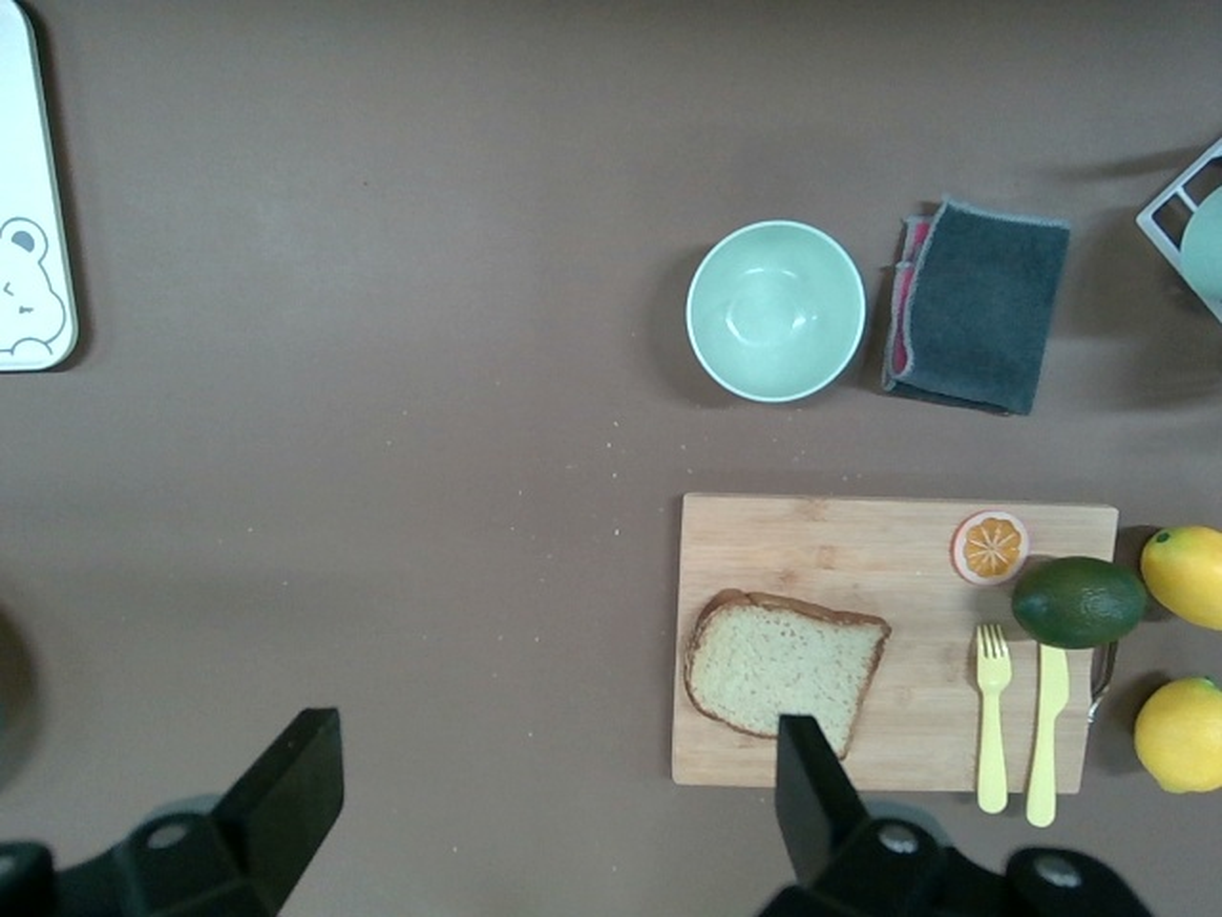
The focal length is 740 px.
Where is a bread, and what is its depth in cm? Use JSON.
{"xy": [766, 658], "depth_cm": 55.5}
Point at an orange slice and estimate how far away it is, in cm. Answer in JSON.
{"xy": [990, 545], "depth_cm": 55.2}
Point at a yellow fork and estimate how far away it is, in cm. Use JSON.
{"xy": [990, 640], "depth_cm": 56.2}
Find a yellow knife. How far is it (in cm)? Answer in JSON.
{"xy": [1054, 663], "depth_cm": 56.7}
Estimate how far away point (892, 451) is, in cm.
56.2
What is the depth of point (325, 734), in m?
0.141
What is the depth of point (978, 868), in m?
0.106
